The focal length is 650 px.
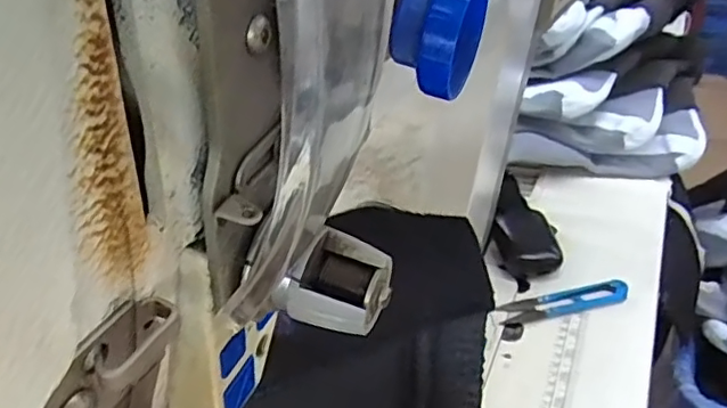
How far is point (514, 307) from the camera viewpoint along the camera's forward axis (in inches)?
22.76

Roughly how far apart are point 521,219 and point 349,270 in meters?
0.553

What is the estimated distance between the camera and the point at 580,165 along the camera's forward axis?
0.771 meters

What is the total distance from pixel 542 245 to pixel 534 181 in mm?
180

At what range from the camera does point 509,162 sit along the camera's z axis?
2.543 feet

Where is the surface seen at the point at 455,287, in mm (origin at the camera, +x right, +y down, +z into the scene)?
(37, 34, 262)

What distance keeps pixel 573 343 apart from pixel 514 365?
0.184 ft

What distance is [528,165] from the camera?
2.551ft

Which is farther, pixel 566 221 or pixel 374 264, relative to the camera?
pixel 566 221

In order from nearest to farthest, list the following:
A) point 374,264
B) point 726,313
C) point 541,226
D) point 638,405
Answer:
point 374,264
point 638,405
point 541,226
point 726,313

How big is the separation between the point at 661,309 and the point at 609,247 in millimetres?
83

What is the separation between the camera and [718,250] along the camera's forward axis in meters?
0.865

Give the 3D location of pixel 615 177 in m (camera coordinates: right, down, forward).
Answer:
(0.299, -0.032, 0.764)

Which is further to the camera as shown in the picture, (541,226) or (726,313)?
(726,313)

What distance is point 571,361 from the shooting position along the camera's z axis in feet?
1.724

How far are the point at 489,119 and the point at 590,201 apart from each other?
5.81 inches

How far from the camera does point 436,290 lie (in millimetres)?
263

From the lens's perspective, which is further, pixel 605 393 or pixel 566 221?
pixel 566 221

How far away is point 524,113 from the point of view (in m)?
0.775

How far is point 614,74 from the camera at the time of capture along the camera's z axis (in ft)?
2.575

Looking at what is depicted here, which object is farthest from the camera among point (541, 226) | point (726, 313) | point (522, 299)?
point (726, 313)

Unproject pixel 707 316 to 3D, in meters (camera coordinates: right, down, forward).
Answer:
(0.407, 0.133, 0.765)

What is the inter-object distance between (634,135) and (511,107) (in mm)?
144
